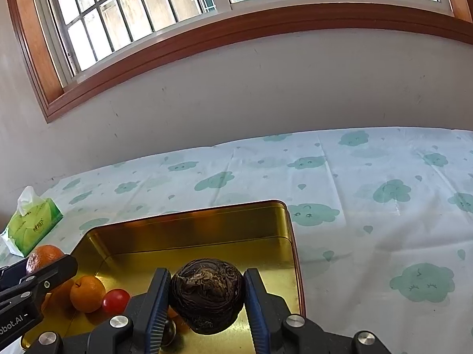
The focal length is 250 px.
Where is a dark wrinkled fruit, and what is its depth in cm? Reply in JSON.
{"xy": [206, 289], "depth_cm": 10.5}
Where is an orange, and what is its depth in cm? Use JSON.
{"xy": [87, 291], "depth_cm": 22.4}
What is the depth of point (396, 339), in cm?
12.1
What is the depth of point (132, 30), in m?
0.71
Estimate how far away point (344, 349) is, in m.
0.06
